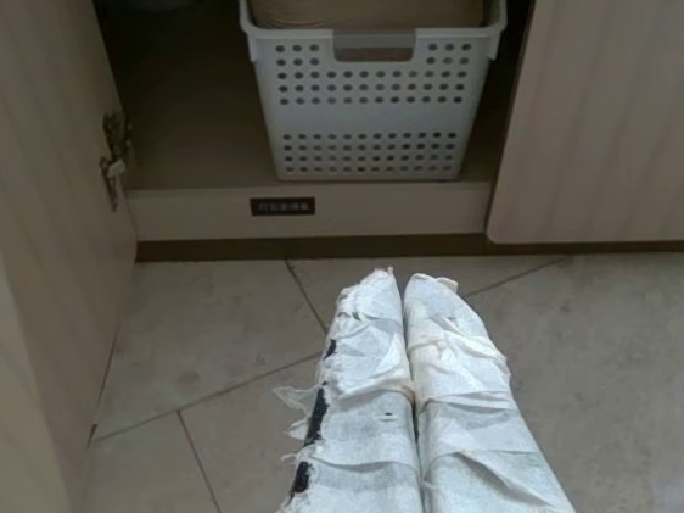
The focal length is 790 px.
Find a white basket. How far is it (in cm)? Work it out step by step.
Location: (368, 95)
Edges: (260, 94), (492, 58)
Apparent span = sqrt((492 - 260)^2 + (94 - 58)^2) = 235 px
True span ≈ 23.9 cm
Depth = focal length * true span / apparent span = 790 * 23.9 / 235 = 80.3 cm
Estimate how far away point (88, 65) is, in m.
0.75
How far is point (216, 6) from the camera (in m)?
1.13
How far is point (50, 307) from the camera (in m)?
0.67
